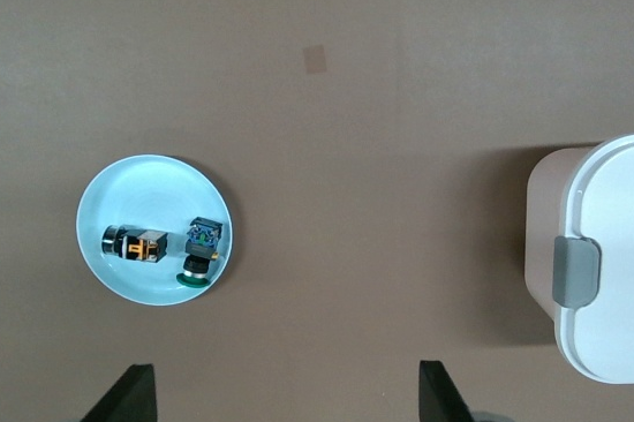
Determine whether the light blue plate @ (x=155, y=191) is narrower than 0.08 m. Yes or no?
no

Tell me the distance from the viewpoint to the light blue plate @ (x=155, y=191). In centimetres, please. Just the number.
53.5

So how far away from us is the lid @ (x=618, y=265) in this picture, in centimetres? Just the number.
39.3

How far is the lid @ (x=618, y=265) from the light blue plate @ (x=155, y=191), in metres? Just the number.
0.488

